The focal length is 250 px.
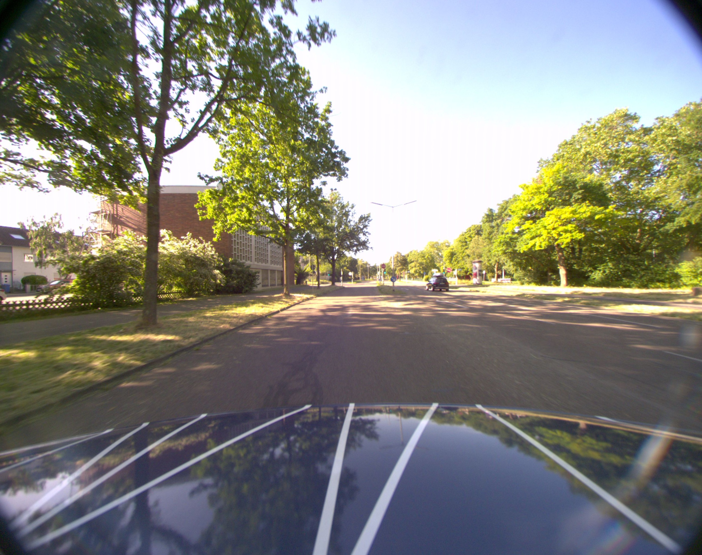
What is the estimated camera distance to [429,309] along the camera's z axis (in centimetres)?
1220

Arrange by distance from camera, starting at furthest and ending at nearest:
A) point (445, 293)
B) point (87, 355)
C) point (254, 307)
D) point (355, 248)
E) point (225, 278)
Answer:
point (355, 248), point (445, 293), point (225, 278), point (254, 307), point (87, 355)

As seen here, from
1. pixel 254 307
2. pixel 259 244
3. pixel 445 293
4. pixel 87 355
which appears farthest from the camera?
pixel 259 244

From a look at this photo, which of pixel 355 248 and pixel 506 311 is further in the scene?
pixel 355 248

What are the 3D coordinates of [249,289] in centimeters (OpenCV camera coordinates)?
(-996, 89, 2386)

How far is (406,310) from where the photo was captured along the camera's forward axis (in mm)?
11870

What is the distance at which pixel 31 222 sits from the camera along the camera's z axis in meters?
32.8

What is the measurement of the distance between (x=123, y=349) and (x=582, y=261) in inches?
1626

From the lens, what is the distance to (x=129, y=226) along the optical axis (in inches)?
946

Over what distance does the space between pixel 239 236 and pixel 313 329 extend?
21908mm

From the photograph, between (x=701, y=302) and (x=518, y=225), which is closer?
(x=701, y=302)

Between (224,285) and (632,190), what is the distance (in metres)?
43.8

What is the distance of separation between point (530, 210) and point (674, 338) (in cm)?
2201

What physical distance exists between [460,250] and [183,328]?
80792 millimetres

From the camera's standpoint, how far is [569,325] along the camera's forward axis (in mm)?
8505

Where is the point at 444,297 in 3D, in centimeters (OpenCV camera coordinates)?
(733, 140, 1954)

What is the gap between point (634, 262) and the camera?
24759mm

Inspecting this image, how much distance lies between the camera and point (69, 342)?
622 centimetres

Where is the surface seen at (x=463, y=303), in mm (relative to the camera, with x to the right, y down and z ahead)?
(6956, 1456, 15409)

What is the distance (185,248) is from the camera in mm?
16689

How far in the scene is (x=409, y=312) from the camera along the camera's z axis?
11370 mm

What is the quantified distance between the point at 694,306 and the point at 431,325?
48.6 feet

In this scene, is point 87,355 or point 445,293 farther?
point 445,293
